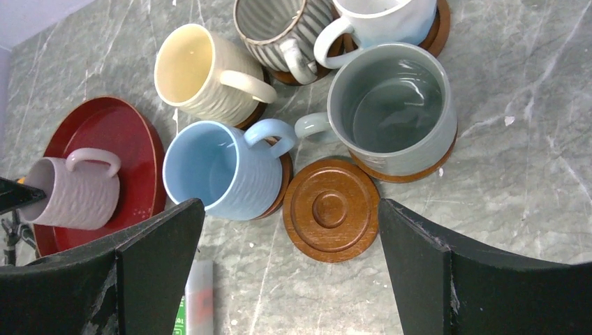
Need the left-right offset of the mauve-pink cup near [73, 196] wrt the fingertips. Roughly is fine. For the mauve-pink cup near [73, 196]: 0.30 meters to the left.
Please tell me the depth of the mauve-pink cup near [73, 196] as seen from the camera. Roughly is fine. Roughly 0.41 meters from the viewpoint.
